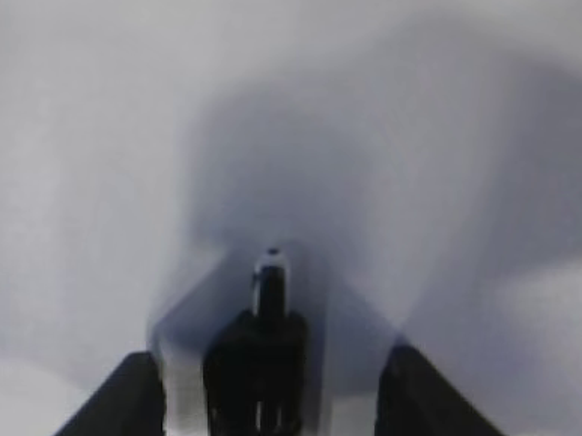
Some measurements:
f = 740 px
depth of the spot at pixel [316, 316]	4.6 in
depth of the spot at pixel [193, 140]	4.3 in
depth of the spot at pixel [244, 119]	4.2 in
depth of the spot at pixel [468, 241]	4.4 in
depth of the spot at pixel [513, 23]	3.9 in
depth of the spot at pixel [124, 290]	4.7 in
